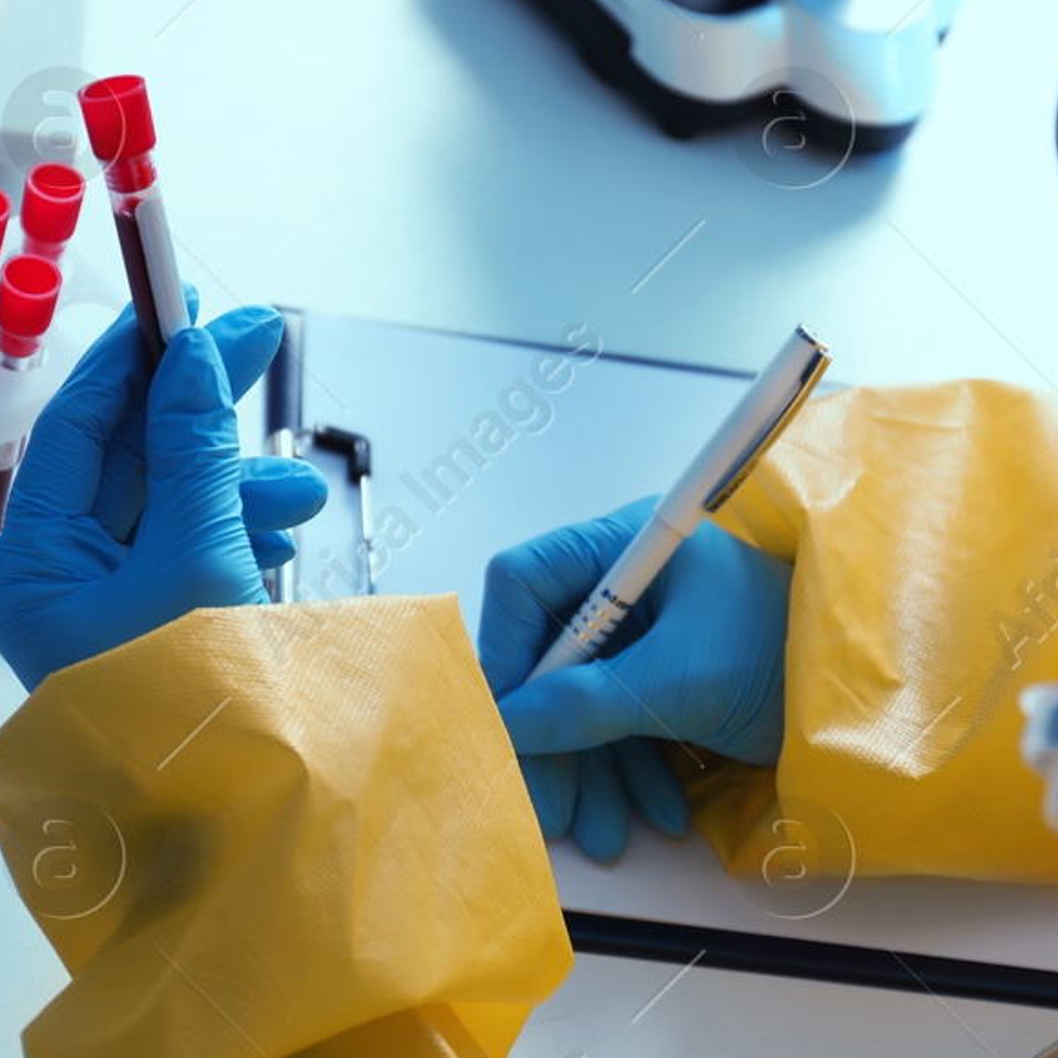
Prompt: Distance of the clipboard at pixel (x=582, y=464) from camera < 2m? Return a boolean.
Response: true

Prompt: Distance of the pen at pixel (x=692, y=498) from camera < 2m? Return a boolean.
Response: true

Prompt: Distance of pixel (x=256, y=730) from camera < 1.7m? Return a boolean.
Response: true

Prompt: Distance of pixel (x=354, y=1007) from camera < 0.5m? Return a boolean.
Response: false

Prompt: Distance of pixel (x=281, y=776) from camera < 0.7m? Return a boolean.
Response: false

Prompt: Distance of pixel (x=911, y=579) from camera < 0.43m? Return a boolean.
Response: false

